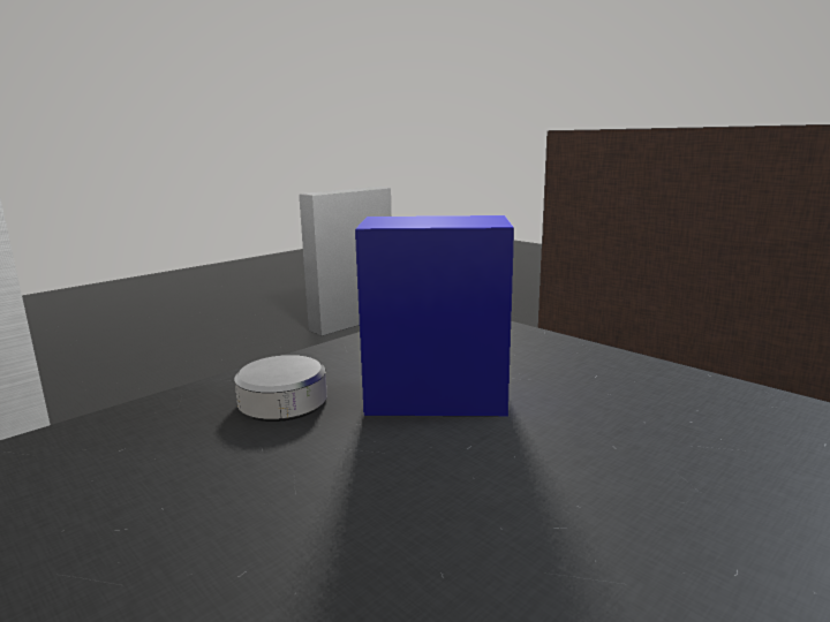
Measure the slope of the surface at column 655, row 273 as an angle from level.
90°.

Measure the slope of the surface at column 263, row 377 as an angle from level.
0°.

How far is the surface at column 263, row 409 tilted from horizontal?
90°.

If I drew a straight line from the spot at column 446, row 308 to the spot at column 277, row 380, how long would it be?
16.9 cm.

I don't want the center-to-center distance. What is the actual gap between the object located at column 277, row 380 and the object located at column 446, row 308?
3.9 cm.

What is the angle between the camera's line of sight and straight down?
73°.

